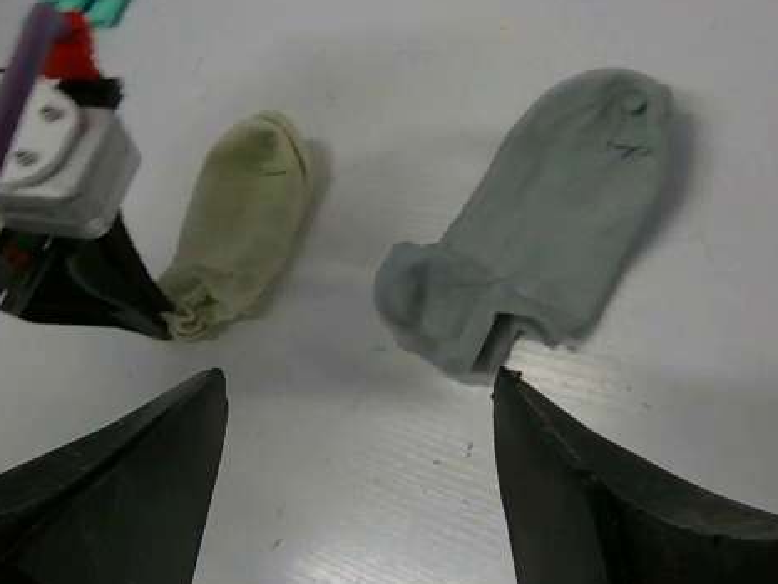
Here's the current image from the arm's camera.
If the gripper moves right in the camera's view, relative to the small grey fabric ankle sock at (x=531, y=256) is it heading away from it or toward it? toward it
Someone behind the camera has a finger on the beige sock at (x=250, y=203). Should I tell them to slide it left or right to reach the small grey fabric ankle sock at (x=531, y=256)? right
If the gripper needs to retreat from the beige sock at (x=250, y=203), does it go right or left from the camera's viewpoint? right
